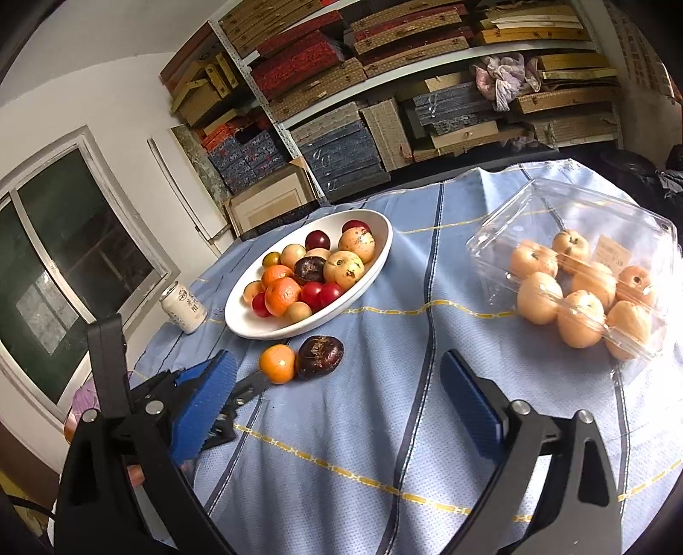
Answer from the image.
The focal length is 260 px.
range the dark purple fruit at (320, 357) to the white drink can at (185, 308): 321 mm
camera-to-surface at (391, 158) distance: 1244 mm
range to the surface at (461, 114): 953 mm
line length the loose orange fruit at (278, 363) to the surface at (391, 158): 1282 mm
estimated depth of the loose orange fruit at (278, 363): 232 mm
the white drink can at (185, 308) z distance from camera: 413 mm
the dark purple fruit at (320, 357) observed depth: 225 mm
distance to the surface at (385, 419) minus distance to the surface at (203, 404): 93 mm
